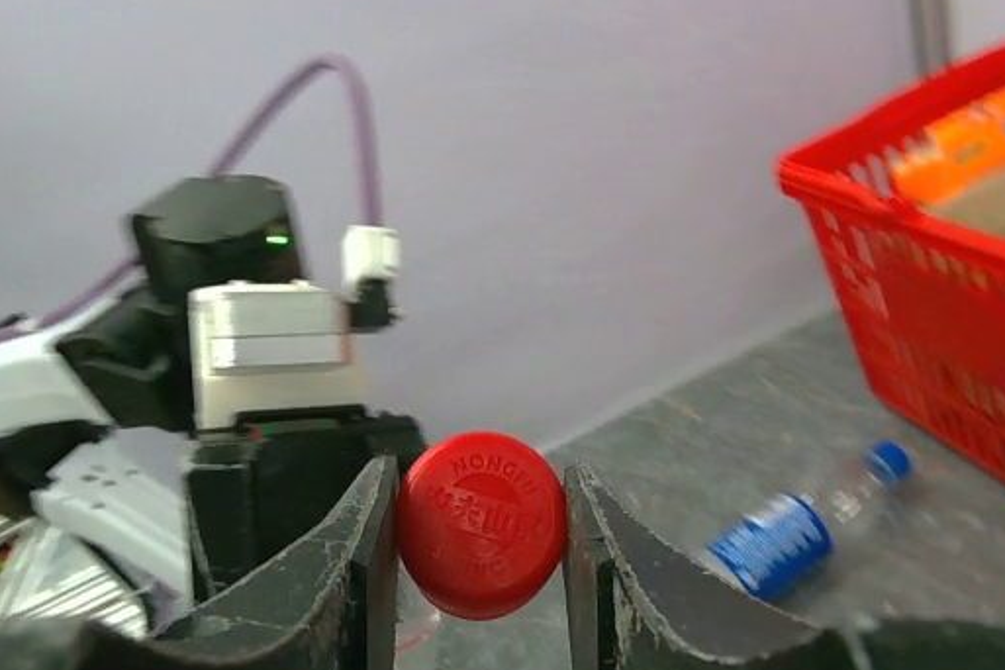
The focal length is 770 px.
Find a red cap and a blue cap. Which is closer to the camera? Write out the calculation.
Red cap: at (482, 504), depth ≈ 13.3 cm
Blue cap: at (886, 455), depth ≈ 57.8 cm
Depths: 13.3 < 57.8
Closer to the camera: red cap
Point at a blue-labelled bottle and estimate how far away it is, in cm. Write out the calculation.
Position in the image: (778, 543)
Endpoints: (795, 494), (833, 551)
Size in pixels = √((833 − 795)² + (551 − 494)²) = 69 px
Physical size ≈ 4.8 cm
Distance from the camera = focal length × physical size / size in pixels = 770 × 4.8 / 69 = 53.6 cm
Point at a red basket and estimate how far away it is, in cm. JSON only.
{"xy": [988, 337], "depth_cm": 47.5}
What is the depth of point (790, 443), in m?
0.689
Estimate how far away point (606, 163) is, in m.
0.779
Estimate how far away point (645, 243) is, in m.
0.827
